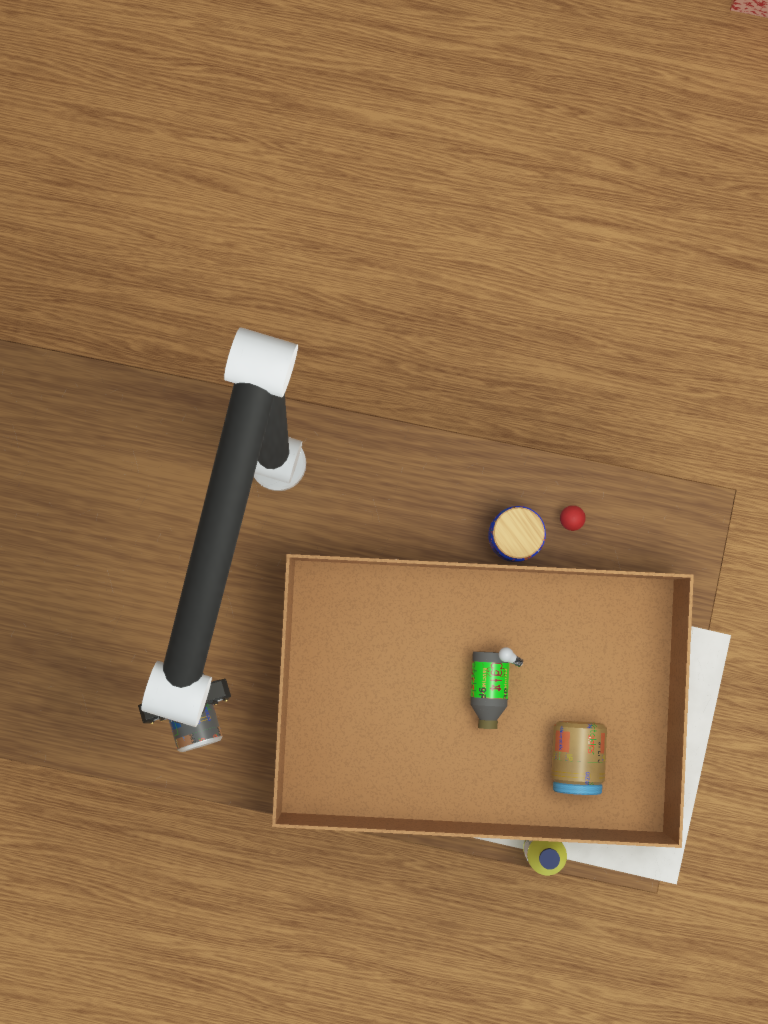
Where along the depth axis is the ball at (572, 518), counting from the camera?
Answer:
around 9.9 ft
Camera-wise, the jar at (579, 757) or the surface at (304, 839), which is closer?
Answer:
the jar at (579, 757)
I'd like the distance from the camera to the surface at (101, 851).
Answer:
around 12.7 ft
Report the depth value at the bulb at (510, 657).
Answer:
around 9.7 ft
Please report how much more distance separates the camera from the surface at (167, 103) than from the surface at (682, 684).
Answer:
around 3.5 ft
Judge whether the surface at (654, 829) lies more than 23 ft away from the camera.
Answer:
no
